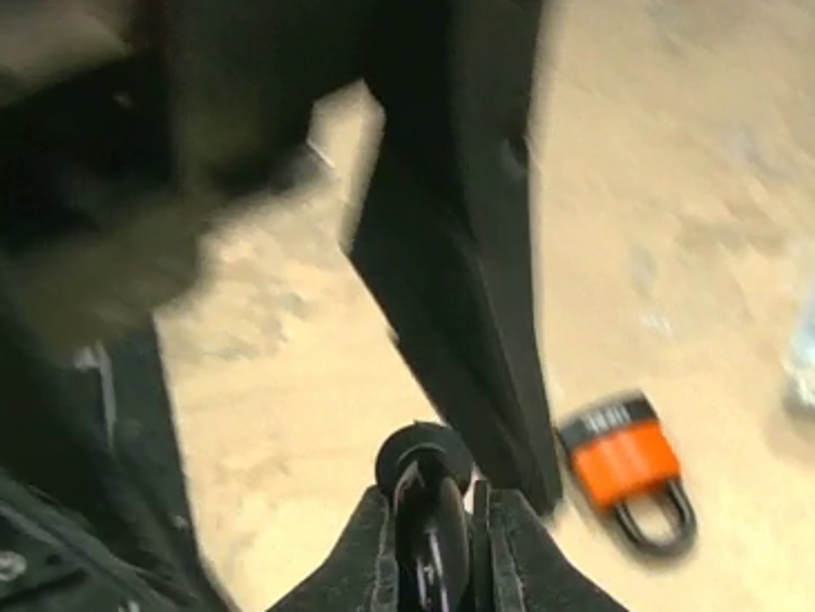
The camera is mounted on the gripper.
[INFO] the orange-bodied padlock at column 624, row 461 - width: 4.2 cm
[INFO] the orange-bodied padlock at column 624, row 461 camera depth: 42.2 cm
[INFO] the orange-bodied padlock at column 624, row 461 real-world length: 7.3 cm
